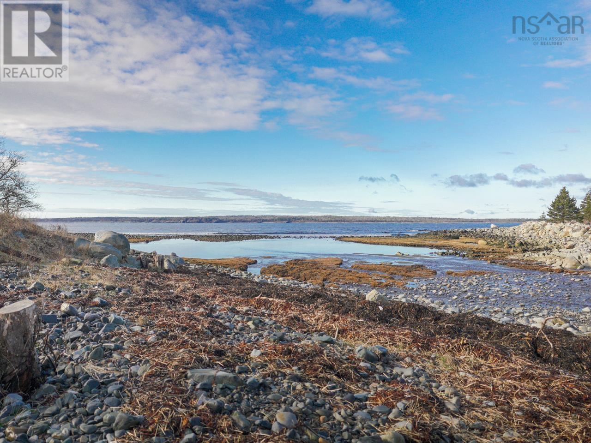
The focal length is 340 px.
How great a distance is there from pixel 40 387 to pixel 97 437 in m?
1.32

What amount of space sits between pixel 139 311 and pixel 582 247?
4097cm

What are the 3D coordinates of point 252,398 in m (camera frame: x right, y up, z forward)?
(-0.50, -2.03, 3.87)

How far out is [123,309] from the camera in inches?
289

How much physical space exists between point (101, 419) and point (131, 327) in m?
2.84

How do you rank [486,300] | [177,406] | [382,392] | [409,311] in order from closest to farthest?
[177,406] → [382,392] → [409,311] → [486,300]

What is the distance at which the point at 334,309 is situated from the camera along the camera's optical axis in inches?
401

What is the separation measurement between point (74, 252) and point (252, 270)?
1146 centimetres

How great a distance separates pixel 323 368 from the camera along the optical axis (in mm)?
4770

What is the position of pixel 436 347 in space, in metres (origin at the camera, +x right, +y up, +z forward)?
(2.65, -2.36, 6.32)

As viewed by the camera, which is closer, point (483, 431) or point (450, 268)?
point (483, 431)

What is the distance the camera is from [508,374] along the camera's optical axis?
5.07 meters

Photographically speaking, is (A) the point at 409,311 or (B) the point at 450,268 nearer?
(A) the point at 409,311

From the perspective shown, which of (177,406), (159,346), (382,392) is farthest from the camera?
(159,346)

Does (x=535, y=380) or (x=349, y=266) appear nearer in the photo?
(x=535, y=380)

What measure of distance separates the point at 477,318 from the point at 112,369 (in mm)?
9309

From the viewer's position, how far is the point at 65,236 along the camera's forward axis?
18.5m

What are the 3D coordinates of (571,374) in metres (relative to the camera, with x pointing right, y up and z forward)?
(4.49, -2.49, 5.47)

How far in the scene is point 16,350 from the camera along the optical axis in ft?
12.6

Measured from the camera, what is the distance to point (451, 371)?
519 cm

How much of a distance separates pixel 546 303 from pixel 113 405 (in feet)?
54.3

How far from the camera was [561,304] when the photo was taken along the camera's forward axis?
14.1 meters

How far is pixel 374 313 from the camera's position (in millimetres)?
9719
